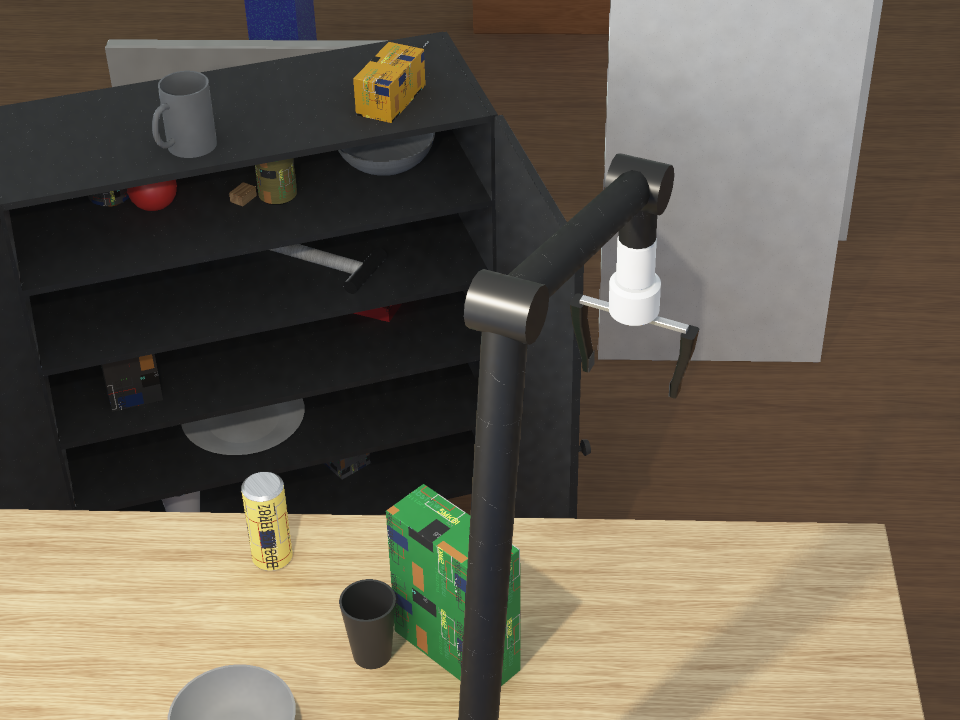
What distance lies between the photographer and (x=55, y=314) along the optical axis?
2.875 m

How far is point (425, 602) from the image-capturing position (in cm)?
197.2

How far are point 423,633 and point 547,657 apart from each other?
0.156m

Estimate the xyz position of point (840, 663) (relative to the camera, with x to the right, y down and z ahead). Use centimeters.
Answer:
(43.8, 36.9, 201.7)

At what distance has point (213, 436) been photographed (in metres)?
3.116

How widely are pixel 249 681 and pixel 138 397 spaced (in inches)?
41.37

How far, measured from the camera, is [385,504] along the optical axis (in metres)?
3.214

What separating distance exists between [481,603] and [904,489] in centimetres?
185.9

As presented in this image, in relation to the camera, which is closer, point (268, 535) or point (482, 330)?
point (482, 330)

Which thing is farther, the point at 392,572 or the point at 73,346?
the point at 73,346

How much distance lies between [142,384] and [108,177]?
457mm

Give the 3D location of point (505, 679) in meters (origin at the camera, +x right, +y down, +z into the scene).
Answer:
(0.031, 0.385, 1.998)

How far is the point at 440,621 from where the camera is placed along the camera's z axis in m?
1.968

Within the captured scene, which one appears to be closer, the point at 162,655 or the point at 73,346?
the point at 162,655

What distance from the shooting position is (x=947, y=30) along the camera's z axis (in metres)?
4.629

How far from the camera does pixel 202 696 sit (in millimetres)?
1970

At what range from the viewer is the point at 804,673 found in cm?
200.6
